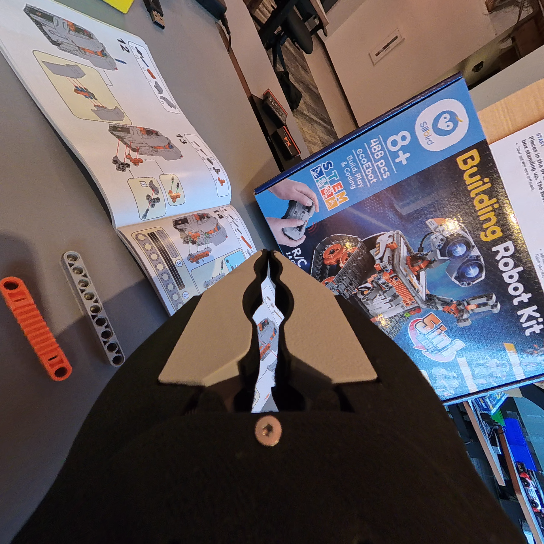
Looking at the open instruction booklet at (132, 147) and the blue kit box at (412, 235), the camera sits closer to the open instruction booklet.
A string stretched from the blue kit box at (412, 235) to the open instruction booklet at (132, 147) would measure 11 inches.
The distance from the spot at pixel (465, 1) to the orange ribbed beam at (35, 326) is 321 inches.
The actual distance between the spot at pixel (534, 222) and the grey table at (44, 191) is close to 19 inches.
The estimated depth of the orange ribbed beam at (35, 326) from the camera is 4 inches.
